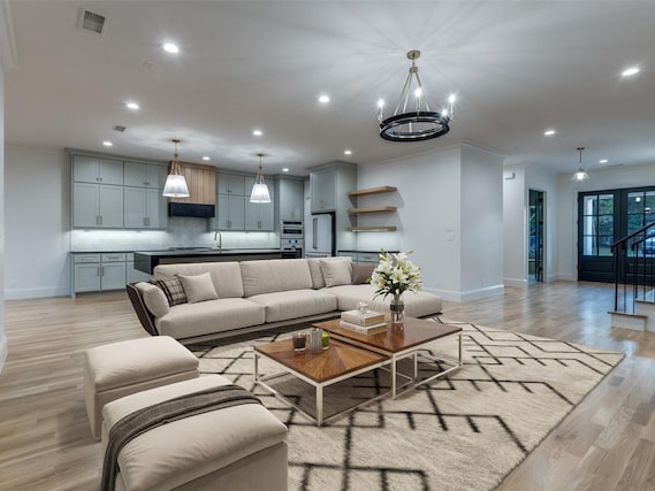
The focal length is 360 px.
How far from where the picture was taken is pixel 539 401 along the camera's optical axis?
250 centimetres

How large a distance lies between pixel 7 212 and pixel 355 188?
673cm

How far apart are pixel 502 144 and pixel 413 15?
4525mm

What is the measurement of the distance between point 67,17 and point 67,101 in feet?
6.84

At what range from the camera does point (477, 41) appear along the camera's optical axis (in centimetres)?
308

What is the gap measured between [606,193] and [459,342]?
8.38 metres

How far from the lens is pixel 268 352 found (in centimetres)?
253

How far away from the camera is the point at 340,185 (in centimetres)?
794

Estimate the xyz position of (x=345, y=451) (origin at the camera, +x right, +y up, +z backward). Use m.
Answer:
(0.10, -1.09, -1.92)

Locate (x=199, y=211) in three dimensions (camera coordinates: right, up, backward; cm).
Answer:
(-288, 78, -817)

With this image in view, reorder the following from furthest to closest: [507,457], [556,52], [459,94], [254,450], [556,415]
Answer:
[459,94] → [556,52] → [556,415] → [507,457] → [254,450]

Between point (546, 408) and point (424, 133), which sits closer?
point (546, 408)

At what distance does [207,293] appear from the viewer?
3913 millimetres

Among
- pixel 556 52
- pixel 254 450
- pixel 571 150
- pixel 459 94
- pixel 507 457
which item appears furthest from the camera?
pixel 571 150

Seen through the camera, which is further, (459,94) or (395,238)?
(395,238)

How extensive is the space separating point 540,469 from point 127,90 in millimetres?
4922

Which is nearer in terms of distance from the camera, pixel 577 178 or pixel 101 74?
pixel 101 74

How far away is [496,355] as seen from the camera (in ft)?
11.3

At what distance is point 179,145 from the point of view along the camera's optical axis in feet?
21.4

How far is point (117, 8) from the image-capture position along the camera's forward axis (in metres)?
2.63

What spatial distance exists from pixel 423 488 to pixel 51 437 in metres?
2.06

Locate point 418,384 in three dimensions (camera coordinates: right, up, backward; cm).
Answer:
(69, -105, -276)

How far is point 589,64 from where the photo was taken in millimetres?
3529
